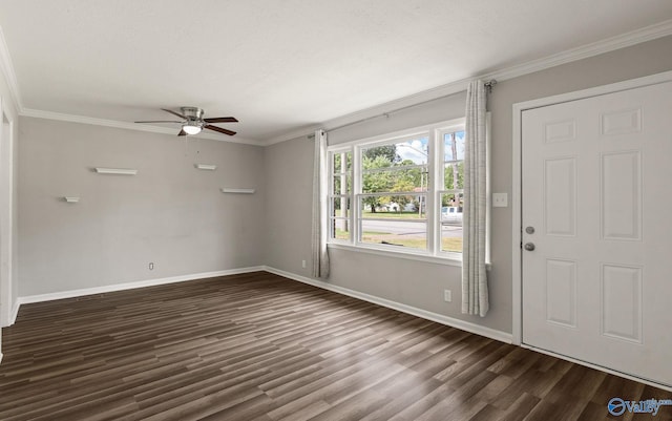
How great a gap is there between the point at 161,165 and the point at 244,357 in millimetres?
4153

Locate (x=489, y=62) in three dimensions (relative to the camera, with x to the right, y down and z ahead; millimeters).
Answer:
(1457, -1402, 3195)

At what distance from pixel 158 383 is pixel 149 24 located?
2727mm

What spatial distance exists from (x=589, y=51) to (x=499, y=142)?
0.99 m

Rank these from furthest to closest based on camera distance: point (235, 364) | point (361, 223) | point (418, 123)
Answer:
point (361, 223), point (418, 123), point (235, 364)

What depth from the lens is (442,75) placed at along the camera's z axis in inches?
138

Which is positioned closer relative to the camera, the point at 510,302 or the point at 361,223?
the point at 510,302

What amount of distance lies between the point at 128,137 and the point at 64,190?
4.02 feet

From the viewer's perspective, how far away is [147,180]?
5734 millimetres

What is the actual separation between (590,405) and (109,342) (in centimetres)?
416

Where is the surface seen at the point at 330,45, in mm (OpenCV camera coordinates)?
(-49, -1404, 2873)

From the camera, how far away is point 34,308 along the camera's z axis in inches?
178

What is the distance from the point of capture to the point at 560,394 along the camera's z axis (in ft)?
7.98

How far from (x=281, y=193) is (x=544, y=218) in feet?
15.3

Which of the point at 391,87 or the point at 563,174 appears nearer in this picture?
the point at 563,174

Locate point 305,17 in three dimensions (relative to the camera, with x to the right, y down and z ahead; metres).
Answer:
(-0.22, -1.40, 2.44)

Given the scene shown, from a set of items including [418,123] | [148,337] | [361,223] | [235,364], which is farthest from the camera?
[361,223]

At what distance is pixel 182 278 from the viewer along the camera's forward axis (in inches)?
240

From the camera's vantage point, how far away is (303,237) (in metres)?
6.08

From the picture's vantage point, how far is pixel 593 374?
8.89ft

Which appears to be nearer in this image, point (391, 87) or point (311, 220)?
point (391, 87)

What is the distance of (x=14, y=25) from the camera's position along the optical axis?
8.28 ft

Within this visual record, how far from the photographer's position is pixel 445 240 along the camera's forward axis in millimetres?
4035
